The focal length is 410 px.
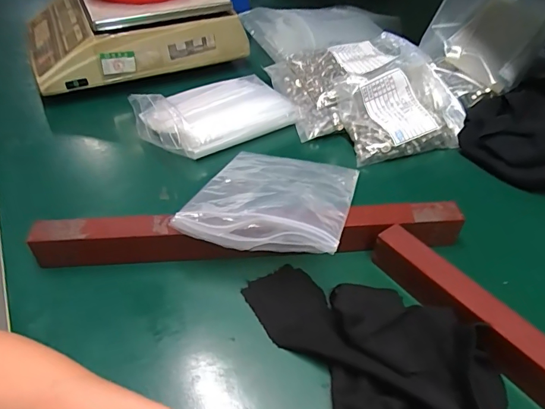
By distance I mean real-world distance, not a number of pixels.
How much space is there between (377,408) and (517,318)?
0.13m

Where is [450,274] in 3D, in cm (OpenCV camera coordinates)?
(14.7, 5.8, 34.2)

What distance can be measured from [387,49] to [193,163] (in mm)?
328

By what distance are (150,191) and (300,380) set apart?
10.85 inches

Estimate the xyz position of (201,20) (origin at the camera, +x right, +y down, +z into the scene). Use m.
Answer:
(-0.110, -0.286, 0.642)

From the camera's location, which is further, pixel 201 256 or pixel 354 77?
pixel 354 77

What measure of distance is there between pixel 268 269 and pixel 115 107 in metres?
0.41

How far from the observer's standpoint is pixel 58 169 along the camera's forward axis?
1.732 feet

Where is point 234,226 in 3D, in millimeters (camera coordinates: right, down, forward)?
(-33, 19, 362)

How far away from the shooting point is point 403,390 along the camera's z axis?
11.19 inches

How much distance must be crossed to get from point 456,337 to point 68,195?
0.43m

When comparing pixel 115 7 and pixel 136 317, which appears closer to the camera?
pixel 136 317

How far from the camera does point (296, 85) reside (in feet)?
1.97

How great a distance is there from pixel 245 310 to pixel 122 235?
0.13 metres

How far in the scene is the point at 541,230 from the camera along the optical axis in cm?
49.8

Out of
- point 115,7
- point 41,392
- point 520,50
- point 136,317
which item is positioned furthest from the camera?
point 115,7

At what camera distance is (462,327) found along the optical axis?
1.012 feet

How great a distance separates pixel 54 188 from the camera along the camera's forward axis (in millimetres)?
501

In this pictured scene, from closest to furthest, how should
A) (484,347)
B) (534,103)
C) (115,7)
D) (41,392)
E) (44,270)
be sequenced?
(41,392), (484,347), (44,270), (534,103), (115,7)

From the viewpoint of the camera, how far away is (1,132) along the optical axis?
573 mm

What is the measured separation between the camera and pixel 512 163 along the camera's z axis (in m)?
0.47

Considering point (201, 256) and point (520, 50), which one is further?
point (520, 50)

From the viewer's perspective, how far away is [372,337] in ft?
1.01
